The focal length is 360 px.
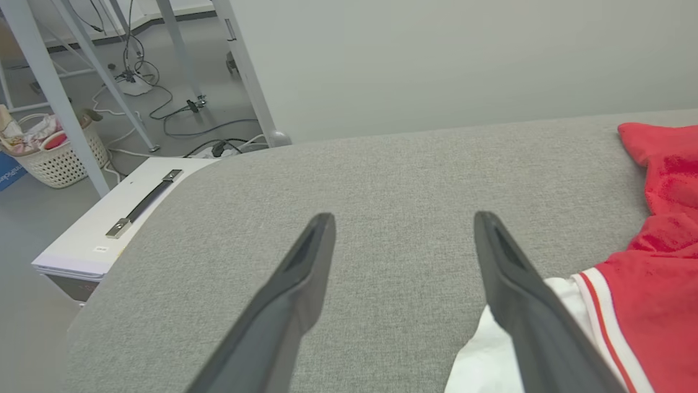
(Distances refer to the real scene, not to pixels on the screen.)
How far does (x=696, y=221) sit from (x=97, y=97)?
2.247m

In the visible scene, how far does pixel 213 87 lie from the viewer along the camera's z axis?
170.1 cm

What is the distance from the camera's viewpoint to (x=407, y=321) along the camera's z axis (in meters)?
0.227

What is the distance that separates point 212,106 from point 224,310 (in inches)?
56.26

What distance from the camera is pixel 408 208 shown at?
12.05 inches

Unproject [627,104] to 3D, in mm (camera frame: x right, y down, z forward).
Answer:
(487, -163, 557)

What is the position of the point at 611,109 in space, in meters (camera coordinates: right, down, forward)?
(0.463, -0.156, 0.569)

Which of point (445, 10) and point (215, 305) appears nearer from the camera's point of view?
point (215, 305)

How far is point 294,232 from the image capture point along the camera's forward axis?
31.5 cm

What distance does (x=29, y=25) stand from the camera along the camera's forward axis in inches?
31.50

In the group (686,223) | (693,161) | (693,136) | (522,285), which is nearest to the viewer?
(522,285)

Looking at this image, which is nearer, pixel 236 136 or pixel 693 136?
pixel 693 136

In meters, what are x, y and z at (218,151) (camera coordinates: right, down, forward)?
(-0.398, -0.140, 1.131)

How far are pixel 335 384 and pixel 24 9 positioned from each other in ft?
3.329

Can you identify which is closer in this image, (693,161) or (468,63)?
(693,161)

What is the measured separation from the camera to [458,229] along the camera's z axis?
27.6cm

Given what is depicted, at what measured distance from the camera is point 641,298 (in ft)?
0.615

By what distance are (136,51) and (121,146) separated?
0.947 m

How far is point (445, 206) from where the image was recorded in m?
0.298

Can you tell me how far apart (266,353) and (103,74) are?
135.8 centimetres

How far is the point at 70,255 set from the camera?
67.4 cm

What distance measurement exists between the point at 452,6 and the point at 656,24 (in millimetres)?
315

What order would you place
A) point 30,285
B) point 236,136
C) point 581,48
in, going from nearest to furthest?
point 581,48, point 30,285, point 236,136
